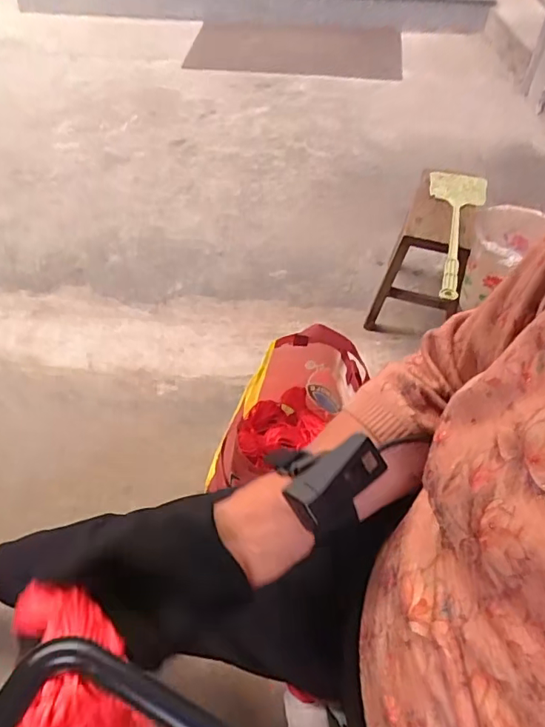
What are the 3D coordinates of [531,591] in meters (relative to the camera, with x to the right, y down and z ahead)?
(0.107, 0.094, 0.216)

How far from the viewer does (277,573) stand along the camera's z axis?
362mm

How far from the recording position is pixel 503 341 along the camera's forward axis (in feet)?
1.03

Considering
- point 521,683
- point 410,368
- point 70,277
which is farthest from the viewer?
point 70,277

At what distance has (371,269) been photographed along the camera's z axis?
1397 millimetres

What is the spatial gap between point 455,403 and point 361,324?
997 mm

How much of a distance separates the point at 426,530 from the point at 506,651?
0.10 meters

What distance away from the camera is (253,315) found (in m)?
1.31

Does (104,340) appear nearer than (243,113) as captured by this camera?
Yes

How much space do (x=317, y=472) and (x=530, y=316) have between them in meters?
0.16

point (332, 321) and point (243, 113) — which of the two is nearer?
point (332, 321)

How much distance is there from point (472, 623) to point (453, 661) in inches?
0.91

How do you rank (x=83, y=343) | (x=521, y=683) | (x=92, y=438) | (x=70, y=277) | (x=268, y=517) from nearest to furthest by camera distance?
1. (x=521, y=683)
2. (x=268, y=517)
3. (x=92, y=438)
4. (x=83, y=343)
5. (x=70, y=277)

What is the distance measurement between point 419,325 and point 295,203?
2.052ft

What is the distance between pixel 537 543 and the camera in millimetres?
213

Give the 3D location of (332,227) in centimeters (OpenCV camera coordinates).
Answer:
(18.5, -41.6, 159.4)

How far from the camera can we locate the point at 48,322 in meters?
1.31

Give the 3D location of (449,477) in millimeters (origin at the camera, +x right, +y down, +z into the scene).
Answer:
(92, 59, 271)

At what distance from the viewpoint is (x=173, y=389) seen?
1.14 metres

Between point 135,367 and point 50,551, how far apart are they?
0.59 m

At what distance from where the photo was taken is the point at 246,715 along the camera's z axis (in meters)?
0.76

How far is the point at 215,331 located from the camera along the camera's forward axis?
1.28 m

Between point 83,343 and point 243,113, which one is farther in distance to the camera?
point 243,113
